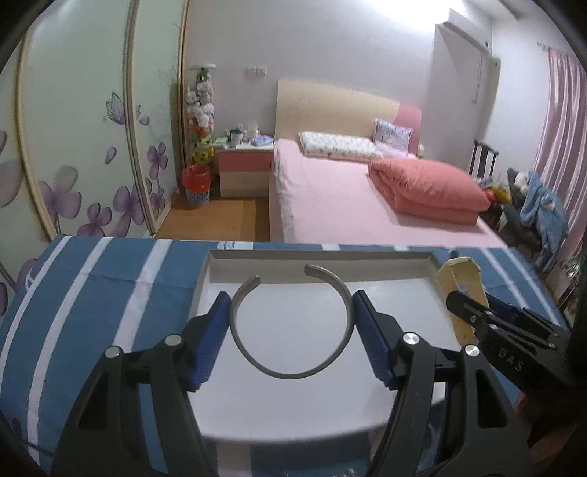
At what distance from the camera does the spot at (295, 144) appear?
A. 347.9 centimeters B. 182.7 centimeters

B. 182.7 centimeters

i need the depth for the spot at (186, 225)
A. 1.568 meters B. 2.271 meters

A. 1.568 meters

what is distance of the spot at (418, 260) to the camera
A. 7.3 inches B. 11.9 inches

B. 11.9 inches

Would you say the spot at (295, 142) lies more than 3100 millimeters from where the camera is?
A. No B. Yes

A. No

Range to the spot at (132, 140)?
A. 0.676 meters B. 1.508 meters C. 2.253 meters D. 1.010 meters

D. 1.010 meters

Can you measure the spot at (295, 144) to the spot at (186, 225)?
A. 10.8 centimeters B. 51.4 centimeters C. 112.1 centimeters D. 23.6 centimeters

C. 112.1 centimeters

